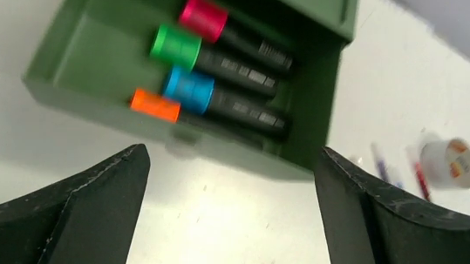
[INFO] the blue cap near <187, 88> distance from fingertips: 4.3 in
[INFO] closer_to_gripper the green cap near <175, 45> vs the orange cap near <156, 104>: the orange cap
[INFO] distance from fingertips to the green drawer near <83, 50>: 5.8 in
[INFO] lateral correction for the pink cap near <202, 16>: left
